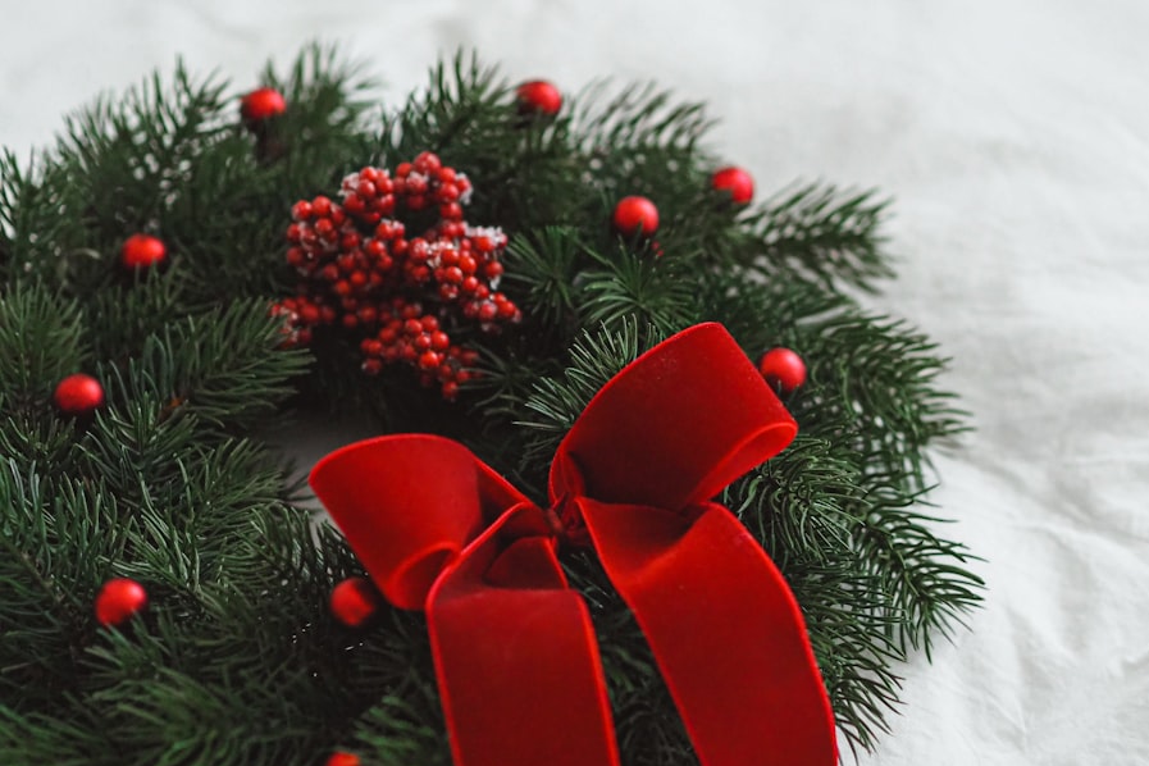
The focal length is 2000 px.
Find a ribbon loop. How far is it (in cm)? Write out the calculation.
Position in the image: (674, 427)
Opposite edges: (548, 483), (766, 383)
Apparent size = sqrt((766 - 548)^2 + (483 - 383)^2) = 240 px
True size: about 8.1 cm
Depth = focal length * true size / apparent size = 2000 * 8.1 / 240 = 67.5 cm
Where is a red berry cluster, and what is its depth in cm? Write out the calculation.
Position in the image: (397, 270)
Opposite edges: (300, 201), (489, 332)
Apparent size = sqrt((489 - 300)^2 + (332 - 201)^2) = 230 px
True size: about 8.9 cm
Depth = focal length * true size / apparent size = 2000 * 8.9 / 230 = 77.4 cm
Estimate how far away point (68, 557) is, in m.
0.68
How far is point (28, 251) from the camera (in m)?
0.78
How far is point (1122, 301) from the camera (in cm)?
90.8
